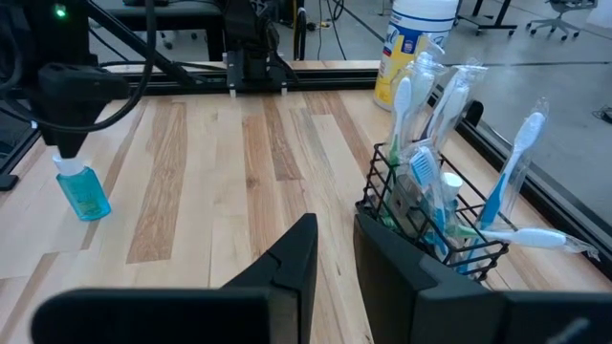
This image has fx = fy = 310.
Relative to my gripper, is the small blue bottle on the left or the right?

I'd say left.

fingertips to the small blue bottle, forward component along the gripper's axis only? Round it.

Still 9 in.

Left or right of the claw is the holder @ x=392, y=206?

Right for the holder.

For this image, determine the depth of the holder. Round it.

Roughly 13 in.

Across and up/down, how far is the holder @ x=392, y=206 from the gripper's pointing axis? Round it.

You'd move 3 in to the right and 4 in down.

